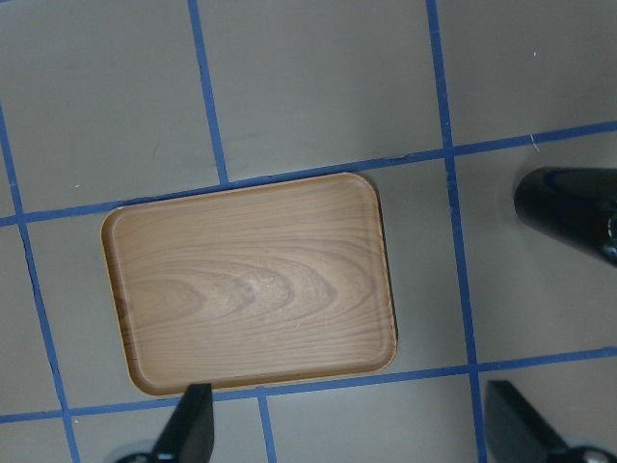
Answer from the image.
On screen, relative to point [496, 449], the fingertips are higher.
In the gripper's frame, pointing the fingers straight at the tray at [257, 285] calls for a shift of 7.2 centimetres left and 3.7 centimetres down.
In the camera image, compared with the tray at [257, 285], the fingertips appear lower.
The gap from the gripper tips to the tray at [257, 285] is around 34.7 centimetres.
